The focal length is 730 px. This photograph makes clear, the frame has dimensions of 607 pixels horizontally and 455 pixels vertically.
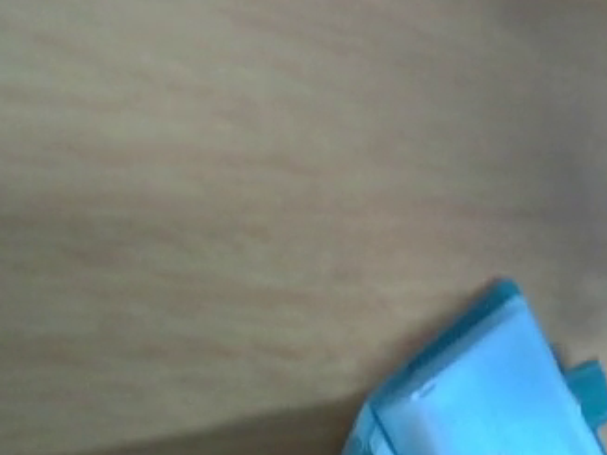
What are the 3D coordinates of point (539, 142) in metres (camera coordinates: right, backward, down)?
(0.092, -0.279, -0.033)

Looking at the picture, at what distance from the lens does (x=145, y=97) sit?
0.184 metres

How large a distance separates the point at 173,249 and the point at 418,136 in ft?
0.325

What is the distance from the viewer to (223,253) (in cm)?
18.3

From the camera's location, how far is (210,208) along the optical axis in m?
0.185

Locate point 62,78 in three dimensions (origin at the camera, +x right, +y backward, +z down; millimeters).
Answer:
(-53, -173, -33)

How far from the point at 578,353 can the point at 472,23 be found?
0.426 feet

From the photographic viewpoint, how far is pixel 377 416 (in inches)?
7.40

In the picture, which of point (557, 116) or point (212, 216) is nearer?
point (212, 216)

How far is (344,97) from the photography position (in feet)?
0.733

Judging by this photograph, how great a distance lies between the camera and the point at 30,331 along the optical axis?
0.498 feet

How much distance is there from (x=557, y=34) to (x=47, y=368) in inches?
9.95

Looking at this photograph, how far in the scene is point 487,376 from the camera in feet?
0.658

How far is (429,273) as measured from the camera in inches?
8.77

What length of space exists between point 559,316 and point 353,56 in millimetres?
118

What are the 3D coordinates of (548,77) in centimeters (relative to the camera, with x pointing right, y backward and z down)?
(10.1, -29.7, -6.2)

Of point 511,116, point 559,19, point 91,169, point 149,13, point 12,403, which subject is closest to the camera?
point 12,403

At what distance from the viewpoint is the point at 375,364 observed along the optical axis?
0.200 metres

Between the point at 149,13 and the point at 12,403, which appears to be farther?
the point at 149,13

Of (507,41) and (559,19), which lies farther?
(559,19)

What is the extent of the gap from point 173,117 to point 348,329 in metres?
0.071

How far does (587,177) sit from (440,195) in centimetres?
9.3

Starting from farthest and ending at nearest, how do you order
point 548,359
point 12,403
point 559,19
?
point 559,19 → point 548,359 → point 12,403
